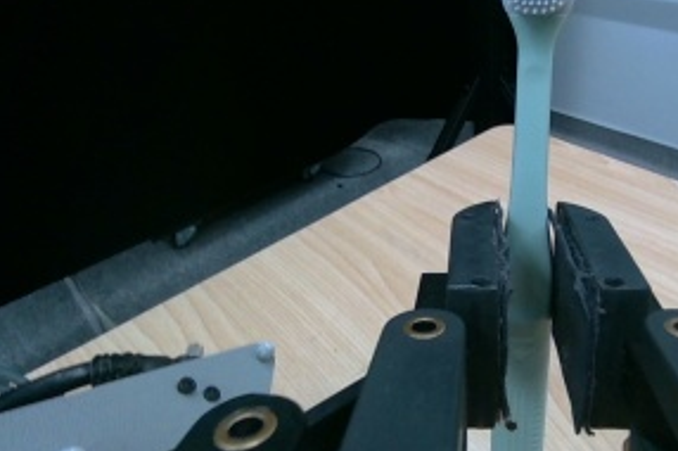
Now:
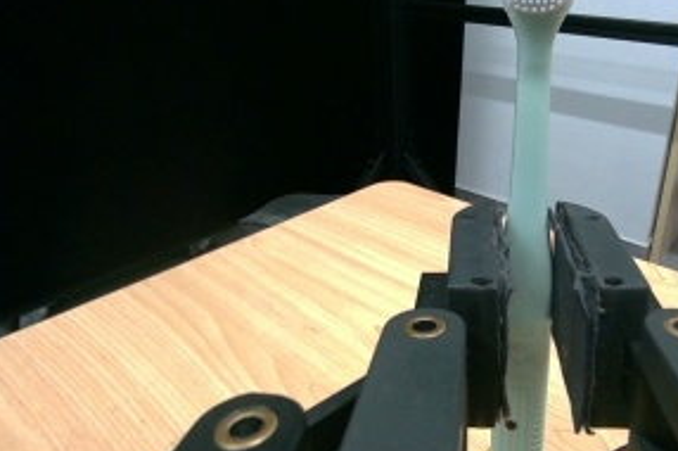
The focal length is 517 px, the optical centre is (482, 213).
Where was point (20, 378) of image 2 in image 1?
[237, 309]
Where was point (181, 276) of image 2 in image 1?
[337, 223]
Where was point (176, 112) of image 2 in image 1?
[287, 46]
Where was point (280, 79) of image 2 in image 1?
[378, 6]
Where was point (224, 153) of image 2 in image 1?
[330, 82]
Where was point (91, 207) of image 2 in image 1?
[222, 138]
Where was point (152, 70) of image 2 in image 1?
[264, 5]
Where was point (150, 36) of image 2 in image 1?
out of view
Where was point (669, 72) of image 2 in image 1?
out of view
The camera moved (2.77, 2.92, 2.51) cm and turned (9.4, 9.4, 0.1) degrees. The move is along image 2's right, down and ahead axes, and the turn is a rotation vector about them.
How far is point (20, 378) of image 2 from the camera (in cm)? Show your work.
In image 1: (237, 309)
Lens distortion: small
With the camera's turn undone = (237, 309) rotated by (-9.4, -9.4, -0.1) degrees = (108, 416)
Shift in x = 108 − 20 = 88 px
Pixels from centre = 108 − 482 = -374 px
Depth = (focal length × move right − pixels from centre × move ahead) ÷ shift = (517 × 2.77 − (-374) × 2.51) ÷ 88 = (1432.09 − (-938.74)) ÷ 88 = 2370.83 ÷ 88 = 26.9 cm
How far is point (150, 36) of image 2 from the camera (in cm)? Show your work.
In image 1: out of view, so can't triangulate
Estimated depth ≈ 112.4 cm
